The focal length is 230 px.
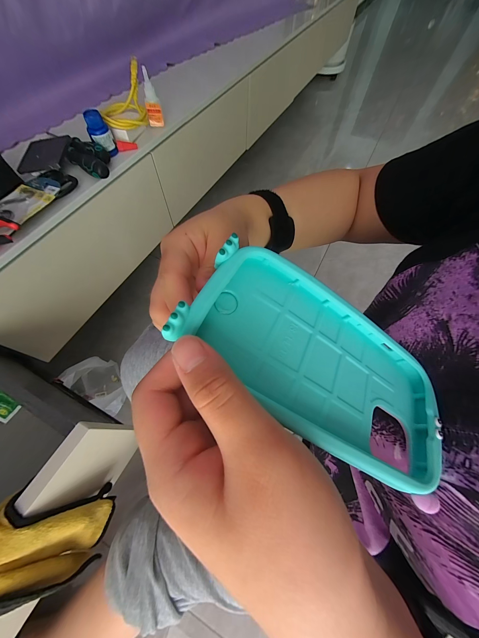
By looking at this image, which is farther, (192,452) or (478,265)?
(478,265)

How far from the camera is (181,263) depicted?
141 millimetres

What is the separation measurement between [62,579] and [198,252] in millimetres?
421

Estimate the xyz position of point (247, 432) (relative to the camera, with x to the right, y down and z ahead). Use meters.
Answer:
(0.003, 0.038, 0.076)

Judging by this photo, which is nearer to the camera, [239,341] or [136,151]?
[239,341]

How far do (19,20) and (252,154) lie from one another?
1.049 metres

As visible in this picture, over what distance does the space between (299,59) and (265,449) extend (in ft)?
4.904

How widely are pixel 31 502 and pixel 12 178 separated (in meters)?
0.529

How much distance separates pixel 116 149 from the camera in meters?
0.485

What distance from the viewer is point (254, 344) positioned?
0.120 metres

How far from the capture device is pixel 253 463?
73mm

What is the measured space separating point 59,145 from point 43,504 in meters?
0.602

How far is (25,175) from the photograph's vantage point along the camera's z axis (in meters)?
0.432

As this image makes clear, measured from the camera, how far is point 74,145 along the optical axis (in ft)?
1.497

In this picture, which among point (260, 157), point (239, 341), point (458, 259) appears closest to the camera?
point (239, 341)

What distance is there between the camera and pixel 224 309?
121 millimetres

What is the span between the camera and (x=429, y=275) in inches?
7.21

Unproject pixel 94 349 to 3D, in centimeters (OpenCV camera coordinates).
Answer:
(-52.3, 10.9, 82.2)

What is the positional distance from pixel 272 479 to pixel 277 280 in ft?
0.319

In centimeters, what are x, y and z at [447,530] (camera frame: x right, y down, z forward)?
(11.0, 11.2, 12.0)

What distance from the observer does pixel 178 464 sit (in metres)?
0.083

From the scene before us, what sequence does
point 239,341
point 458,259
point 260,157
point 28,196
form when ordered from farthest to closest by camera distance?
point 260,157 → point 28,196 → point 458,259 → point 239,341

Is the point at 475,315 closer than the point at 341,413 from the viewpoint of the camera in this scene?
No
